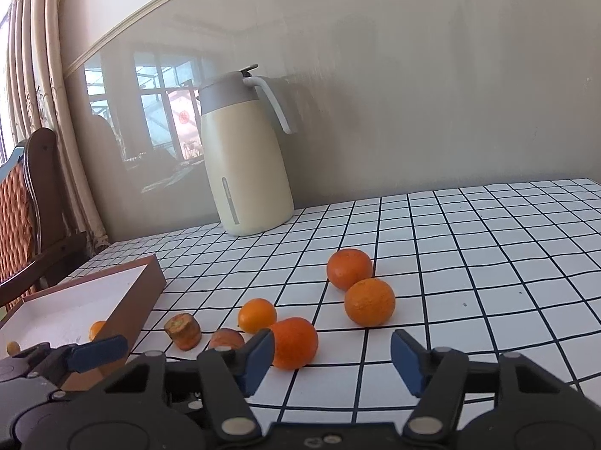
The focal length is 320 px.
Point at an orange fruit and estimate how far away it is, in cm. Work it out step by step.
Pixel: (370, 299)
Endpoints: (347, 314), (392, 291)
Size in pixels = sqrt((392 - 347)**2 + (314 - 291)**2) = 51 px
Physical size ~ 3.9 cm
Depth = focal length * physical size / size in pixels = 320 * 3.9 / 51 = 24.5 cm
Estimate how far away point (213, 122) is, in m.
0.443
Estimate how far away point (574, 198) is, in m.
0.389
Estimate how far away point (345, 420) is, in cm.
17.1
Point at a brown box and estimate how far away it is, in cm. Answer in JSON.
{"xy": [84, 302], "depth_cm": 38.7}
